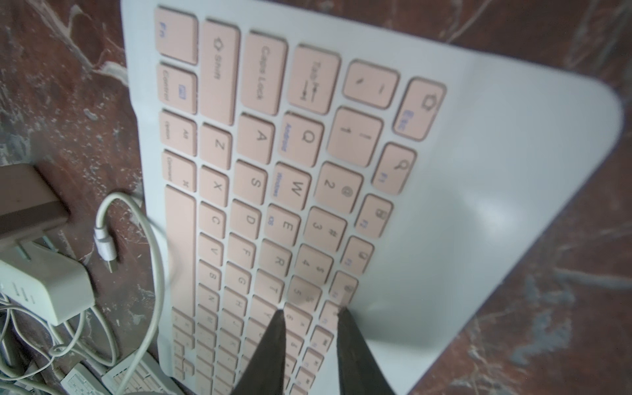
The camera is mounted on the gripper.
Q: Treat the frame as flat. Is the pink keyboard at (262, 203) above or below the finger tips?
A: The pink keyboard at (262, 203) appears above the finger tips in the frame.
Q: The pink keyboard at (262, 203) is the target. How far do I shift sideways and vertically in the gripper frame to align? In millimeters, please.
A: Go 20 mm left and 44 mm up.
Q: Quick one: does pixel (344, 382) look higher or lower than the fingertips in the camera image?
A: Pixel (344, 382) is lower in the camera image.
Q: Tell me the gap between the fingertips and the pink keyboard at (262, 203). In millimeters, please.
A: The fingertips are 51 mm from the pink keyboard.
